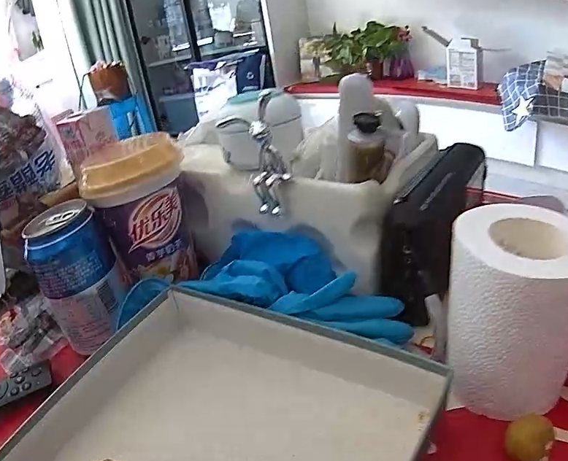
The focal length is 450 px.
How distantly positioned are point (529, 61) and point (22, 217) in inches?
68.90

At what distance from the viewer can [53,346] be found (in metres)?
0.342

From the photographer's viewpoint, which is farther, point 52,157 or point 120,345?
point 52,157

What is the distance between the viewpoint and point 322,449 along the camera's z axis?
0.712ft

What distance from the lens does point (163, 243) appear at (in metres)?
0.335

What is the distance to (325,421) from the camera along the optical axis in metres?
0.233

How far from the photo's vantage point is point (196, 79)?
1.981 metres

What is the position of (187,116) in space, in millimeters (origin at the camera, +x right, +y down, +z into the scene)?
(-523, -649, 2414)

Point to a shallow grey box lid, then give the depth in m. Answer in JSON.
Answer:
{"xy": [301, 327], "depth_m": 0.263}

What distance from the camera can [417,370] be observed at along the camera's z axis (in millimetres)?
220

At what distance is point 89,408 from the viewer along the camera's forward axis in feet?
0.862

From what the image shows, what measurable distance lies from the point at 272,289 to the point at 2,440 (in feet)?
0.760

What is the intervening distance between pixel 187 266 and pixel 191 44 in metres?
2.056

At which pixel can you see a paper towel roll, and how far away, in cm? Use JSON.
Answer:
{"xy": [517, 314], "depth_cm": 18.5}

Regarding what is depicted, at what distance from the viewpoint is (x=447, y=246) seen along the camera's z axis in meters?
0.283

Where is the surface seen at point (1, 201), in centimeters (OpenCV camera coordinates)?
(-30.2, -5.0, 42.2)

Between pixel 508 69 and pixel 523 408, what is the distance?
66.79 inches

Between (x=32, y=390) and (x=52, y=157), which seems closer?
(x=32, y=390)

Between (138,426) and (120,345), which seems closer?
(138,426)
